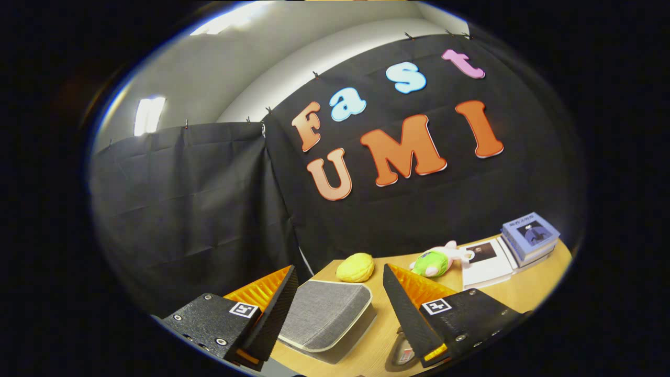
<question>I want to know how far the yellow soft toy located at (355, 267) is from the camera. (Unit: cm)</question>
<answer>The depth is 61.2 cm.</answer>
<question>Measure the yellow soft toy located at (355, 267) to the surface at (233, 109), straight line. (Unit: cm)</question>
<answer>My estimate is 255.4 cm.</answer>
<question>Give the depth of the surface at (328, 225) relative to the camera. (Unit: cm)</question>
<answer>It's roughly 108.0 cm from the lens.</answer>
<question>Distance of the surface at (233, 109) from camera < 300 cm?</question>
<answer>Yes.</answer>
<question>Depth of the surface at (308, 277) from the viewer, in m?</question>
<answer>Approximately 1.136 m.</answer>
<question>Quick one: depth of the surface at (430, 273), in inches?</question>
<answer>16.0 in, roughly.</answer>
